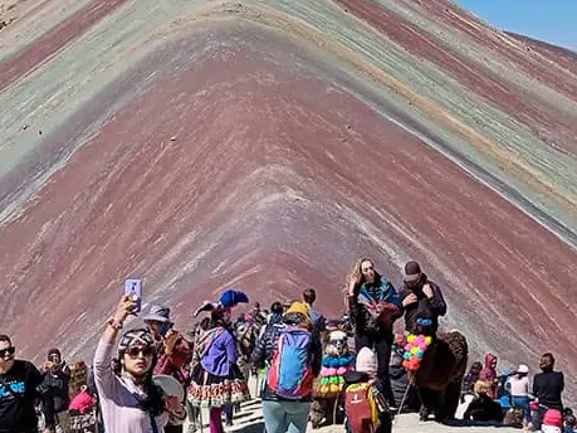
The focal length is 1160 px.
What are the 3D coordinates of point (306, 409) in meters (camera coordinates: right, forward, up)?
(0.13, 8.58, -1.41)

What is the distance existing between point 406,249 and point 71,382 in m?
6.54

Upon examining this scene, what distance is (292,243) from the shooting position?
55.8ft

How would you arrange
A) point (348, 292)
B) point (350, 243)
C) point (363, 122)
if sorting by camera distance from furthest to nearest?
point (363, 122) → point (350, 243) → point (348, 292)

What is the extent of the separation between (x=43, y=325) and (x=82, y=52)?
1451 cm

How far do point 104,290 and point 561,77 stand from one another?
37556 millimetres

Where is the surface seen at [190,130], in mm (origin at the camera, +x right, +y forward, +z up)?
(-1823, 21557, 1601)

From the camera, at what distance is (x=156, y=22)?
2956 centimetres

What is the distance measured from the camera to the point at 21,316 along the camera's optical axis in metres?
19.0

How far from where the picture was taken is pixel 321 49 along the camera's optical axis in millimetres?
27241

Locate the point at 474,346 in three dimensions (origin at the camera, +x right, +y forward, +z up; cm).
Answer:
(269, 1711, -189)

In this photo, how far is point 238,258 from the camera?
1683cm

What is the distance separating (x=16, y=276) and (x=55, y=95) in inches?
374

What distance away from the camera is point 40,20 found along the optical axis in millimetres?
39602

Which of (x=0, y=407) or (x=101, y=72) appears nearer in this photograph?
(x=0, y=407)

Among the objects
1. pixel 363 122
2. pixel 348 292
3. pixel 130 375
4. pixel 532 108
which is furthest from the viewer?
pixel 532 108

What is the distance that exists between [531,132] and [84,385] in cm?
2340

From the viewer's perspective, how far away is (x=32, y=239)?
21.0 meters

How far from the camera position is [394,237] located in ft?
61.6

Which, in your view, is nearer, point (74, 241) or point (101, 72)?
point (74, 241)

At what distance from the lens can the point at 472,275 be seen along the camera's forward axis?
753 inches

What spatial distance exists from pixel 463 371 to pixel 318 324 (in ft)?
5.94
